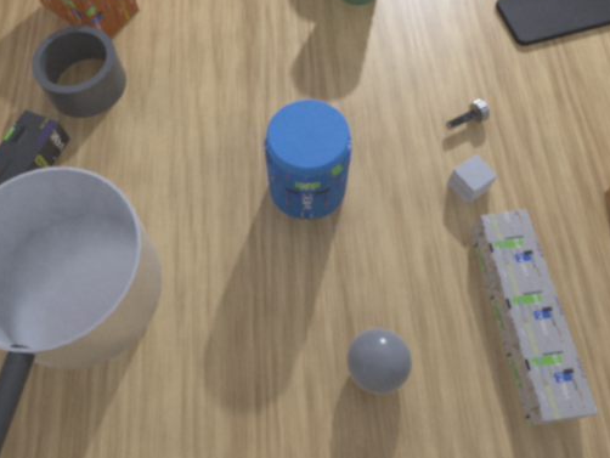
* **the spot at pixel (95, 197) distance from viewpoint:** 22.5 inches.
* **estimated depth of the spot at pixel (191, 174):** 24.8 inches.
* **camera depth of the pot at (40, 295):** 22.5 inches.
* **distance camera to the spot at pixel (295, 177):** 20.7 inches.
